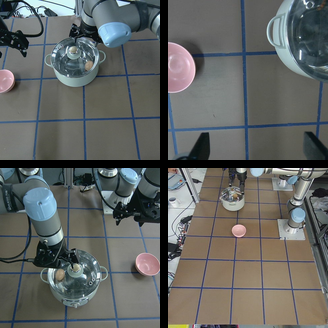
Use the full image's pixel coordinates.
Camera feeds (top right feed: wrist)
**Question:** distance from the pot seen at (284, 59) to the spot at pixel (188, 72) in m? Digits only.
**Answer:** 0.274

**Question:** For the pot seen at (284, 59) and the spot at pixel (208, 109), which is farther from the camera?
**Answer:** spot at pixel (208, 109)

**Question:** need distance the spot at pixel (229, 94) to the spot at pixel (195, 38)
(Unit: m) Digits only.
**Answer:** 0.195

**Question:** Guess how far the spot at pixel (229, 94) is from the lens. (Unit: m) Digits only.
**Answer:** 0.482

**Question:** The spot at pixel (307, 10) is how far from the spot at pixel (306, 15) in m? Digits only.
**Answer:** 0.011

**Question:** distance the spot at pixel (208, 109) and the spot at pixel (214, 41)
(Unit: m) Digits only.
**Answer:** 0.212

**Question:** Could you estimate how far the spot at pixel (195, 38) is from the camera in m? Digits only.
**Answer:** 0.441

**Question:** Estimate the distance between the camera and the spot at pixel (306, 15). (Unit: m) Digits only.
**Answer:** 0.395

